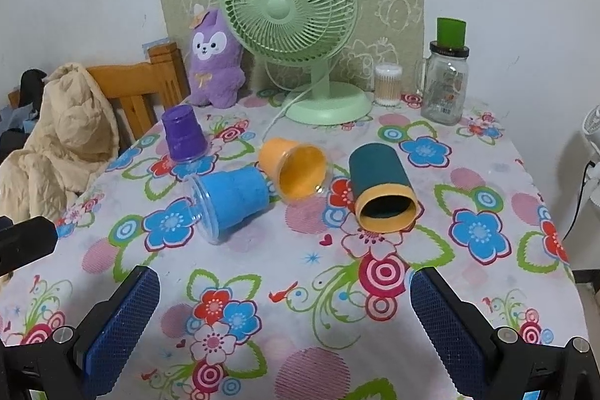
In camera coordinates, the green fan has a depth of 37.3 centimeters.
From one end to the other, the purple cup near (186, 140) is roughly 8.9 centimeters.
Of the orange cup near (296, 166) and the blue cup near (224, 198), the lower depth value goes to the blue cup.
